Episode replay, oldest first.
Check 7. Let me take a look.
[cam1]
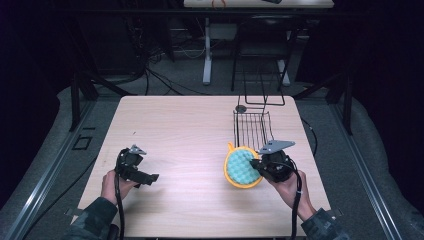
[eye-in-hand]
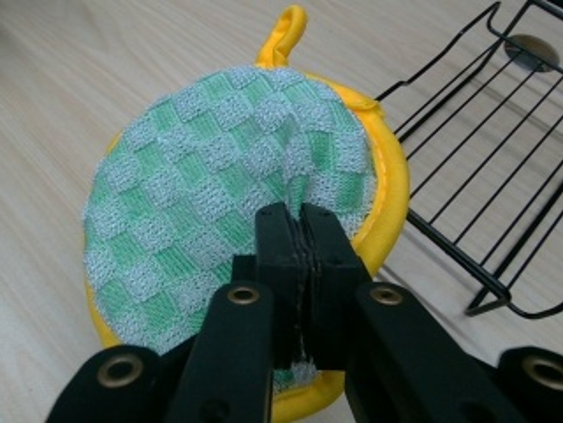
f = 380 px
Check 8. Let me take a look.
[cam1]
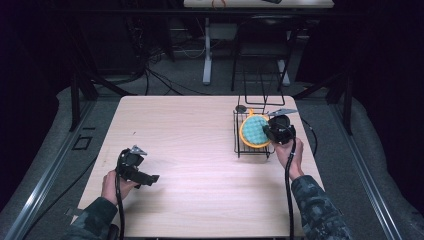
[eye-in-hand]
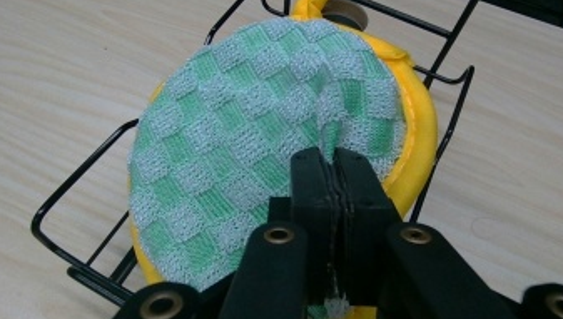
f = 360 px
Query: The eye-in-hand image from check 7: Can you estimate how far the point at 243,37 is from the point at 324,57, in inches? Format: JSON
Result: {"answer_in": 2.9}
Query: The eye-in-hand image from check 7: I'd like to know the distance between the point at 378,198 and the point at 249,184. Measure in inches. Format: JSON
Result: {"answer_in": 1.9}
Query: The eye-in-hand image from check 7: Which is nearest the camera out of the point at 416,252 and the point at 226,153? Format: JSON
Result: {"answer": "point at 226,153"}
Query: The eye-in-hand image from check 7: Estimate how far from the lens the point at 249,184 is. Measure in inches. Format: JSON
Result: {"answer_in": 5.0}
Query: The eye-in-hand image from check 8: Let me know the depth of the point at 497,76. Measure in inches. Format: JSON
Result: {"answer_in": 10.9}
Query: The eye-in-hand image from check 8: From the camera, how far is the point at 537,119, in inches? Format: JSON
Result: {"answer_in": 10.1}
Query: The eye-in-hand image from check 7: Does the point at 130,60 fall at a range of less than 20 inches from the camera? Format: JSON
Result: {"answer": true}
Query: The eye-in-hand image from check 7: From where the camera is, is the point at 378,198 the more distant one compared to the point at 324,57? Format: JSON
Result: {"answer": false}
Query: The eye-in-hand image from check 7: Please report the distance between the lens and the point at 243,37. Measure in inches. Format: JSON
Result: {"answer_in": 13.2}
